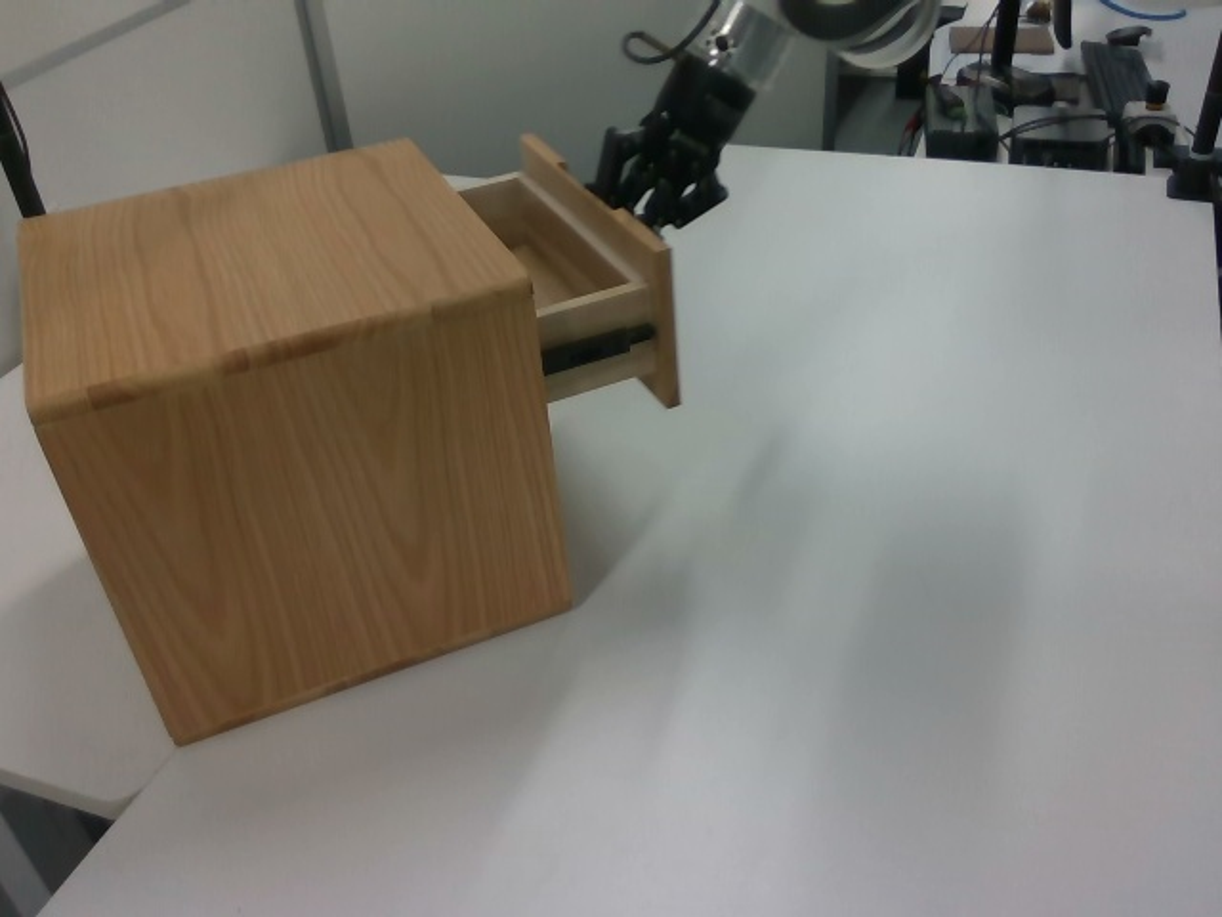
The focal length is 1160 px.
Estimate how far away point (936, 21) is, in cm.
93.4
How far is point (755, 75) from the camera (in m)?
0.963
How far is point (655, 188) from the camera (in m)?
1.016
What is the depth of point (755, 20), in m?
0.940
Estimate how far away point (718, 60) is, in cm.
96.7
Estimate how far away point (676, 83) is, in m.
0.981
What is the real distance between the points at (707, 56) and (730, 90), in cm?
3.4
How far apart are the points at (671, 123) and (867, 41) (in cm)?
19.2
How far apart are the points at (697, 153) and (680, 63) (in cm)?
7.7
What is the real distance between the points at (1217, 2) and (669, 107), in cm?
41.3
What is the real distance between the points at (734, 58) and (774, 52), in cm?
3.5
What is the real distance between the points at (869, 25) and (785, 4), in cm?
6.9
